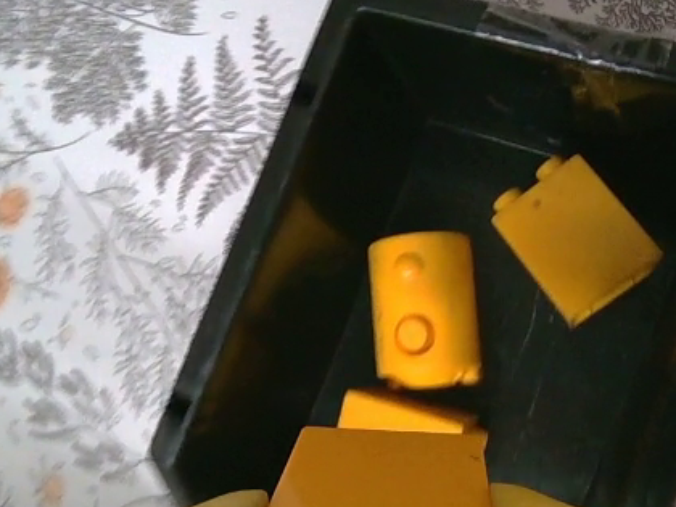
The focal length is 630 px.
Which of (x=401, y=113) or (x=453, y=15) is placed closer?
(x=453, y=15)

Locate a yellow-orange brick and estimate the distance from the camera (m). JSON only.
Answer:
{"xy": [383, 493], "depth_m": 0.080}

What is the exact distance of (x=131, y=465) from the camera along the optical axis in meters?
0.26

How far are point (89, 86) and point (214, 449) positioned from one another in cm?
20.2

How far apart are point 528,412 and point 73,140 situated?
0.24m

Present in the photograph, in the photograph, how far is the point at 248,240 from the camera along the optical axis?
6.55 inches

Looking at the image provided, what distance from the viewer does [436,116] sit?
0.22 metres

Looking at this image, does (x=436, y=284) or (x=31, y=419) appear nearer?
(x=436, y=284)

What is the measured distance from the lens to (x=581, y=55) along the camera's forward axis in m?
0.14

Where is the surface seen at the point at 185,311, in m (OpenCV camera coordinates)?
(-0.063, 0.024, 0.264)

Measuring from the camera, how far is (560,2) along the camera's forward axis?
0.23m

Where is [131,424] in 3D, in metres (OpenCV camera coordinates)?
(-0.087, 0.072, 0.265)

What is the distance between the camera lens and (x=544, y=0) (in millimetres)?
228

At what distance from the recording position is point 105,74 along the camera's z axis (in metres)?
0.30

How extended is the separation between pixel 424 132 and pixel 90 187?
0.521 feet

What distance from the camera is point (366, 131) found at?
0.619ft

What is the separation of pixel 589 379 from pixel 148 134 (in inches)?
8.24

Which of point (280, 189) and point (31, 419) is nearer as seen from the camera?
point (280, 189)
